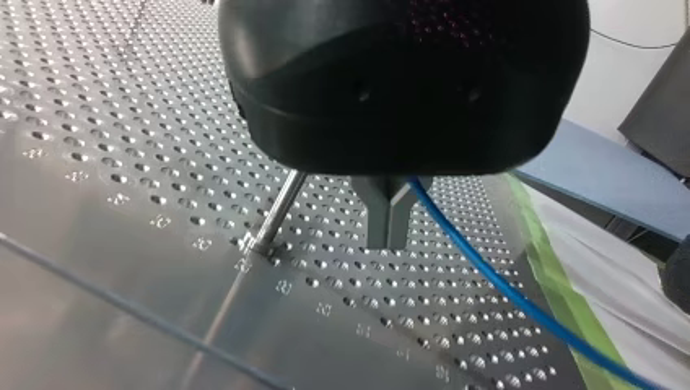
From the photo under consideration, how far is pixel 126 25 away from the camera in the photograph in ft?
1.465

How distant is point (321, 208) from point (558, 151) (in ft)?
2.810

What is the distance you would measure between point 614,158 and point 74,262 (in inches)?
47.36

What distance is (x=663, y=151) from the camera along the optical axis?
124.7 cm

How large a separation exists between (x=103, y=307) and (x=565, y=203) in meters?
0.831

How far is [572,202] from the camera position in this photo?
2.796 ft

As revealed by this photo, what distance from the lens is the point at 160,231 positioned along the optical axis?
20.7cm

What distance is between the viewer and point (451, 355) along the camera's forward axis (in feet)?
0.774

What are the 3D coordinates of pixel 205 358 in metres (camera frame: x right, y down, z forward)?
(-0.047, 0.048, 0.161)

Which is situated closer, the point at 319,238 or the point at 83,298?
the point at 83,298

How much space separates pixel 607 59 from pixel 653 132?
23.0 cm

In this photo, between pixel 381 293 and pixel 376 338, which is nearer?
pixel 376 338

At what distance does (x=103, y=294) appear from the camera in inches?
6.39

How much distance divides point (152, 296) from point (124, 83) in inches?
8.16

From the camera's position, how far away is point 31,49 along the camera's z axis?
0.985ft

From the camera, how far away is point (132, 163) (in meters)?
0.243

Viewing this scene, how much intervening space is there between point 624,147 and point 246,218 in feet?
4.202

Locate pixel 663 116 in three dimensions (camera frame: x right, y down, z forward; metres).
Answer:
(0.804, -0.243, 1.275)

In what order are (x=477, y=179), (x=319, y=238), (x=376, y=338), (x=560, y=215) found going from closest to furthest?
(x=376, y=338), (x=319, y=238), (x=477, y=179), (x=560, y=215)

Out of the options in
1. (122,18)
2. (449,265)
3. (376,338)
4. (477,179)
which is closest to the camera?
(376,338)

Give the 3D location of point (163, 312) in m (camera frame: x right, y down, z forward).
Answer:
(-0.064, 0.035, 0.169)

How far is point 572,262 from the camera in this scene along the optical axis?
511 mm

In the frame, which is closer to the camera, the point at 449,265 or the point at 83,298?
the point at 83,298
